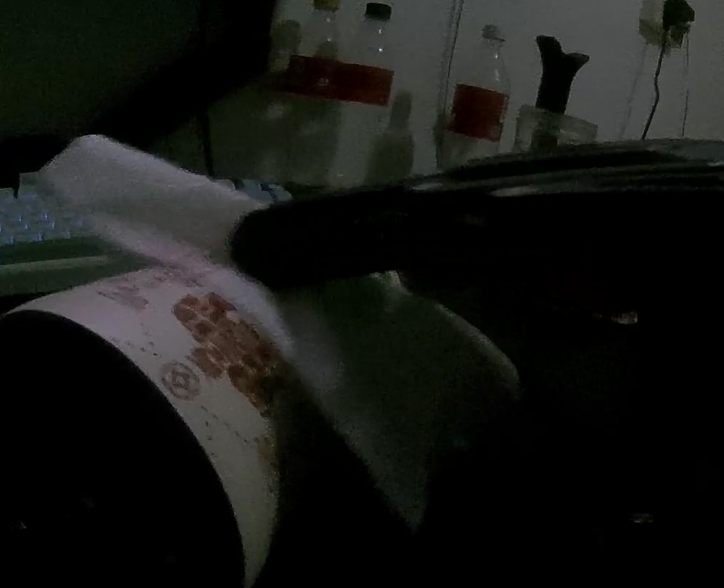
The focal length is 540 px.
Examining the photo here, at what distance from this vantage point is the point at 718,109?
994 mm

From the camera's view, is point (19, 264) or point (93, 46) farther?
point (93, 46)

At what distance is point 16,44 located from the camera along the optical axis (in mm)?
362

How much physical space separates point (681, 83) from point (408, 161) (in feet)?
2.259

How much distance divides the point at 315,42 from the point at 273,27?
46 millimetres

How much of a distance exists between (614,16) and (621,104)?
0.159 metres

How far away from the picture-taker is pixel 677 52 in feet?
2.805

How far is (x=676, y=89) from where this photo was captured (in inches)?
35.19

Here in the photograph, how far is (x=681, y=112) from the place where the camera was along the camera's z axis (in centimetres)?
92.6

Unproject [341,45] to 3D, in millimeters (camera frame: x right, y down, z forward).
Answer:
(-21, -258, 518)

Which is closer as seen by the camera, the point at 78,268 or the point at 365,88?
the point at 78,268

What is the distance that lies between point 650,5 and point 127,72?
2.850 ft

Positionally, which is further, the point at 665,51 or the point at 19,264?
the point at 665,51

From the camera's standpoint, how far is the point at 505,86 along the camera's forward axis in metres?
0.559

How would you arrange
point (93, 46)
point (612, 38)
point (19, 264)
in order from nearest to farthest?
point (19, 264) < point (93, 46) < point (612, 38)

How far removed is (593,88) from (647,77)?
0.177 meters

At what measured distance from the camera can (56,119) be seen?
0.408 meters

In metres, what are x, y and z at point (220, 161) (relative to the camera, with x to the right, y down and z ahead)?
(-0.139, -0.133, 0.513)

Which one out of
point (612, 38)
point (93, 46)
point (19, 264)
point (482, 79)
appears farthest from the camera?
point (612, 38)

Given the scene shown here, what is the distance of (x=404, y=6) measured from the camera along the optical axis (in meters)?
0.561

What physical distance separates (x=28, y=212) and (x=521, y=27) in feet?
2.105

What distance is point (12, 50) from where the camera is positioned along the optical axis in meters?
0.362

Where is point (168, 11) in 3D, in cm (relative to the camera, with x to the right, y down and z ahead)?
(-17.3, -26.0, 42.1)
